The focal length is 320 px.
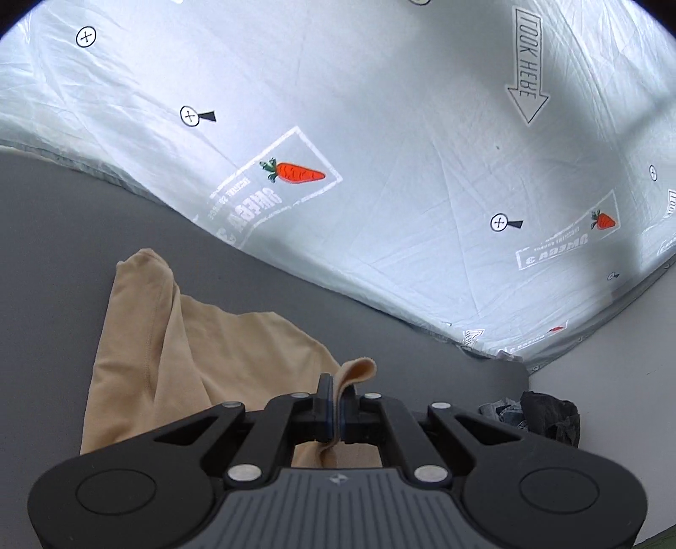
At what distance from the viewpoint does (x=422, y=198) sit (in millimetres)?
355

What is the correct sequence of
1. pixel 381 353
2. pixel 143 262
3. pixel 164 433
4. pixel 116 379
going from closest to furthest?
pixel 164 433 < pixel 116 379 < pixel 143 262 < pixel 381 353

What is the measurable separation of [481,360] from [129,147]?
90.3 centimetres

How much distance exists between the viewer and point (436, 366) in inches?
24.57

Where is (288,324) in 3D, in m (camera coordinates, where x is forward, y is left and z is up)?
(0.413, 0.066, -0.022)

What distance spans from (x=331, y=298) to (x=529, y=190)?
350 mm

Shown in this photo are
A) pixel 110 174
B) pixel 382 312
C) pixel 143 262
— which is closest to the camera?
pixel 143 262

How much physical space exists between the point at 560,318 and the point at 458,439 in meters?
0.790

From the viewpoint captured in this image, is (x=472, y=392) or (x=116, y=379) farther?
(x=472, y=392)

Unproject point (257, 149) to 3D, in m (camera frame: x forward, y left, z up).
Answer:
(0.308, 0.089, 0.174)

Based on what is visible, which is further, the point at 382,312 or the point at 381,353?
the point at 382,312

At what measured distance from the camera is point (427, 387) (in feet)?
1.835

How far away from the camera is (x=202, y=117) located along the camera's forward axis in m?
0.274

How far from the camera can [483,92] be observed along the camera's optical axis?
25.6 cm

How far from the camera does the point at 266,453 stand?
67 mm

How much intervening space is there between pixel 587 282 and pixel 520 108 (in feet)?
1.526

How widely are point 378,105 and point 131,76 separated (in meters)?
0.279

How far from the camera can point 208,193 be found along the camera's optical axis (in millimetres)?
367

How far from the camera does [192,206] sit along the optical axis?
1.216ft

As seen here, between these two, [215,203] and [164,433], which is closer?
[164,433]

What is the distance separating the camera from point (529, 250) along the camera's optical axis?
426 mm

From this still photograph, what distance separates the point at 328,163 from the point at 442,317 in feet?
1.320

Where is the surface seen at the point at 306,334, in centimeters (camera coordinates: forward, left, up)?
(42.3, 4.4, -3.7)
